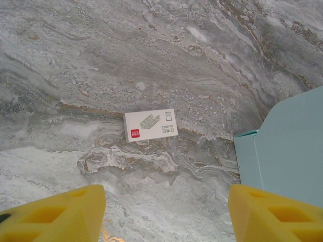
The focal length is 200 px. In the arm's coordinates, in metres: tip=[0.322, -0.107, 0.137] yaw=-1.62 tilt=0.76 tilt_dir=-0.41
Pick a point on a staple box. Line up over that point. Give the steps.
Staple box: at (150, 125)
Going straight down, the gripper lands at: (129, 182)
Gap right in the picture ~ 0.017 m
Gap up in the picture ~ 0.058 m
Picture right, in the arm's axes = (cos(yaw), sin(yaw)) = (cos(-1.62), sin(-1.62)) = (-0.049, -0.999)
Picture up, in the arm's axes = (-sin(yaw), cos(yaw)) = (0.999, -0.049)
Move = gap right * picture right + gap up * picture up = 0.017 * (-0.049, -0.999) + 0.058 * (0.999, -0.049) = (0.057, -0.020) m
Target = tip + move = (0.322, -0.107) + (0.057, -0.020) = (0.379, -0.127) m
Distance to move = sqrt(0.057**2 + (-0.020)**2) = 0.060 m
Lined up already (within 0.02 m)? 0.060 >= 0.02, so no
